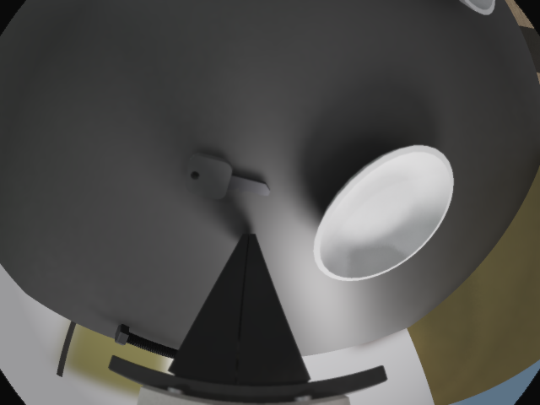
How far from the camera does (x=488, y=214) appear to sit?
0.454ft

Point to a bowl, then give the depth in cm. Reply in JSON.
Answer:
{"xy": [384, 213], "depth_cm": 10.1}

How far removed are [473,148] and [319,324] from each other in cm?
24.3

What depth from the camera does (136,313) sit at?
165 millimetres

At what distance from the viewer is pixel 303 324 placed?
20.0 centimetres

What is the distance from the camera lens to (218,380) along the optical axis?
0.113 ft

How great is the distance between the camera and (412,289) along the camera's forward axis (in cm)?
20.0

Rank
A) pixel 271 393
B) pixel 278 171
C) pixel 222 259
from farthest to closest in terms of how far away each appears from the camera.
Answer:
pixel 222 259 > pixel 278 171 > pixel 271 393

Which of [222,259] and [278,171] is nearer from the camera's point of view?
[278,171]

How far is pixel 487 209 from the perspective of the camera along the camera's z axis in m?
0.13

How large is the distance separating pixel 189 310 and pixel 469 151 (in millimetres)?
269

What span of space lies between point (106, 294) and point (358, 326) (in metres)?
0.34

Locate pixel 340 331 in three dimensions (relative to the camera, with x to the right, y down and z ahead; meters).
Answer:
(0.110, 0.200, 0.248)

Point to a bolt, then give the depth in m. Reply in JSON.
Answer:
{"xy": [142, 342], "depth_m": 0.199}

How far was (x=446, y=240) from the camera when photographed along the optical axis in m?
0.14

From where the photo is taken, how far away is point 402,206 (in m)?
0.10

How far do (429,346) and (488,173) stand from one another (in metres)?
0.56

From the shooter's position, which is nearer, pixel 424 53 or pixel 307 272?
pixel 424 53

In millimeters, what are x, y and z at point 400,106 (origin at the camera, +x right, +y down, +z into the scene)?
(60, -44, 70)
